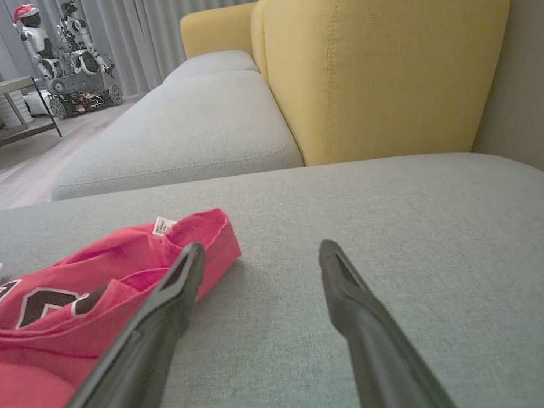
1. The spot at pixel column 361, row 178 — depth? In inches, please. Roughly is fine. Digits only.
15
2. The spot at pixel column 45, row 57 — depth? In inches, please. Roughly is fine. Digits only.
113
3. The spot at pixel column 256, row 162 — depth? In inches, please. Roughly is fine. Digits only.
23
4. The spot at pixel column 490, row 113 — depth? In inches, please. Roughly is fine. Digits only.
21
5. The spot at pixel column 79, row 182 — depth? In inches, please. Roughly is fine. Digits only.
23
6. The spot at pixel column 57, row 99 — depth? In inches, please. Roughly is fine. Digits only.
107
